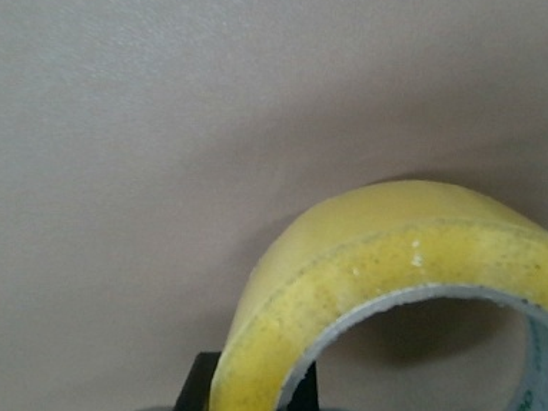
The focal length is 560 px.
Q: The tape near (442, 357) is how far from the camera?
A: about 20.3 centimeters
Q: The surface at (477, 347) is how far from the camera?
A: about 20.0 centimeters
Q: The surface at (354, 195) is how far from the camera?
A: about 16.7 centimeters
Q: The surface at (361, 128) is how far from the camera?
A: about 18.8 centimeters
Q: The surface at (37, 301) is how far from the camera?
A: about 22.1 centimeters
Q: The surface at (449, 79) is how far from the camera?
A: about 18.0 centimeters
